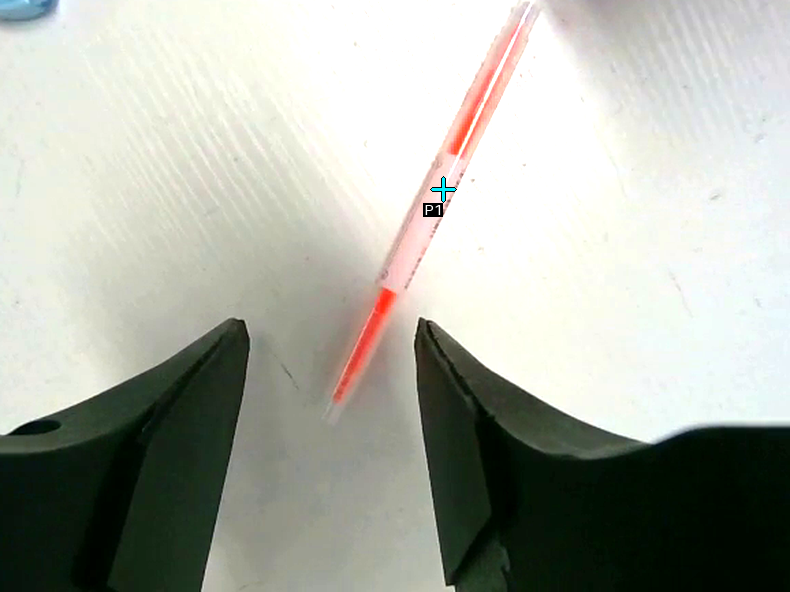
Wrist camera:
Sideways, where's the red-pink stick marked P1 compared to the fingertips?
Right: 3.5 centimeters.
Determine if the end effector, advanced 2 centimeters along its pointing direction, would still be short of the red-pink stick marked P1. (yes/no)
Yes.
